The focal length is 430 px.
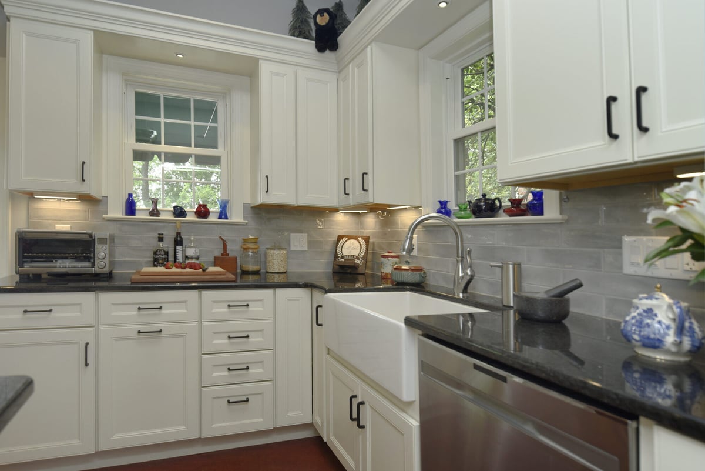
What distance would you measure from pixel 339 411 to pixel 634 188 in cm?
161

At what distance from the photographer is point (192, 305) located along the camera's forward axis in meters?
2.47

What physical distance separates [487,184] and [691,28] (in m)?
1.42

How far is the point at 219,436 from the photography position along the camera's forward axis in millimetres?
2551

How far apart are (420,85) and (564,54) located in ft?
4.91

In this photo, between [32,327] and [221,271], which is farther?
[221,271]

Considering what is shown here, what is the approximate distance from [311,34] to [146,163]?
1.53 m

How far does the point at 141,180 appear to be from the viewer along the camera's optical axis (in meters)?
3.11

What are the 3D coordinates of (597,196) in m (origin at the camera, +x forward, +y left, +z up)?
(1.56, -0.88, 0.14)

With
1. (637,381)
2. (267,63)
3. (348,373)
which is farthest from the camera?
(267,63)

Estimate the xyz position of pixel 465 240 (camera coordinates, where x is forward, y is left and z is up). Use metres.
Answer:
(2.29, -0.60, -0.03)

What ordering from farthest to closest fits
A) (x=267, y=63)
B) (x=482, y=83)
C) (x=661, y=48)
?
(x=267, y=63), (x=482, y=83), (x=661, y=48)

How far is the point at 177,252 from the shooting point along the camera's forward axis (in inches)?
117

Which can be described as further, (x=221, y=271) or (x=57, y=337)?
(x=221, y=271)

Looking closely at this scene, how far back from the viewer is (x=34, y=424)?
2225mm

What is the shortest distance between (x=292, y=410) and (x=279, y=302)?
2.19 ft

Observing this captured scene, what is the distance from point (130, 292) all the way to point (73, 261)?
0.50 metres

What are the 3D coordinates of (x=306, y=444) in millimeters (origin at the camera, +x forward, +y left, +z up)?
(2664, 283, -1283)

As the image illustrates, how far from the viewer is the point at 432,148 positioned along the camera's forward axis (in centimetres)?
262

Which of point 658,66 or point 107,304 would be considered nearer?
point 658,66

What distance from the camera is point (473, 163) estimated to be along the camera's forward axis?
97.2 inches

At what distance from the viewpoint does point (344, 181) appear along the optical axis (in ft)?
9.94

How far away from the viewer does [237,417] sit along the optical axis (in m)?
2.54
